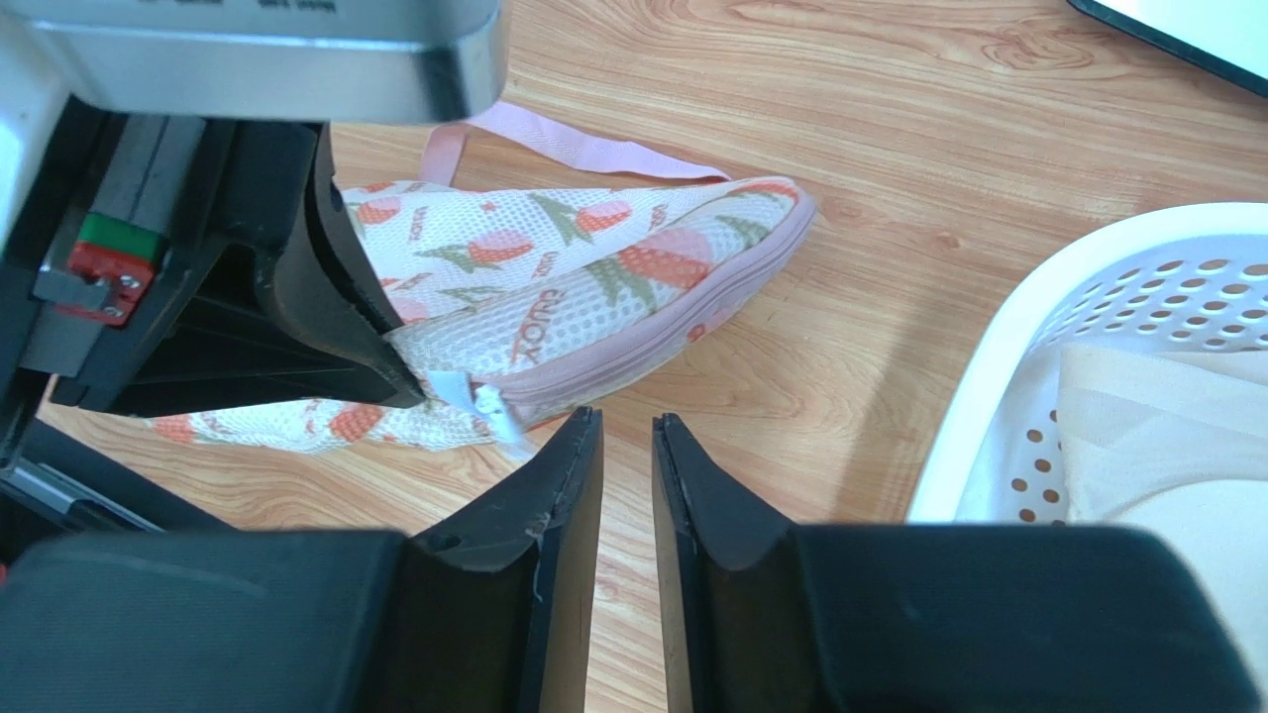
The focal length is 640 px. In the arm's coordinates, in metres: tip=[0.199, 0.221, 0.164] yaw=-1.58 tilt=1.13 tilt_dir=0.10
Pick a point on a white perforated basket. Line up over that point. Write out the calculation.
White perforated basket: at (1155, 288)
Where the gripper would land: (703, 466)
Gap right in the image ≈ 0.161 m
Gap up in the image ≈ 0.051 m
Image right, in the arm's axes = (cos(yaw), sin(yaw)) = (cos(-1.58), sin(-1.58)) = (-0.009, -1.000)
Image up, in the arm's axes = (-sin(yaw), cos(yaw)) = (1.000, -0.009)
Move = gap right × image right + gap up × image up = 0.161 × (-0.009, -1.000) + 0.051 × (1.000, -0.009) = (0.050, -0.161) m
New position = tip + move = (0.199, 0.221) + (0.050, -0.161) = (0.249, 0.060) m
Length of the move = √(0.050² + (-0.161)²) = 0.169 m
Lined up already (within 0.02 m)? 0.169 ≥ 0.02, so no
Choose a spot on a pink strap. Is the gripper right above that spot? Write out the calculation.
Pink strap: at (591, 154)
Where the gripper would land: (703, 466)
Gap right in the image ≈ -0.053 m
Gap up in the image ≈ 0.163 m
Image right, in the arm's axes = (cos(yaw), sin(yaw)) = (cos(-1.58), sin(-1.58)) = (-0.009, -1.000)
Image up, in the arm's axes = (-sin(yaw), cos(yaw)) = (1.000, -0.009)
Move = gap right × image right + gap up × image up = -0.053 × (-0.009, -1.000) + 0.163 × (1.000, -0.009) = (0.163, 0.052) m
New position = tip + move = (0.199, 0.221) + (0.163, 0.052) = (0.362, 0.273) m
Length of the move = √(0.163² + 0.052²) = 0.171 m
Lined up (within 0.02 m)? 0.171 ≥ 0.02, so no
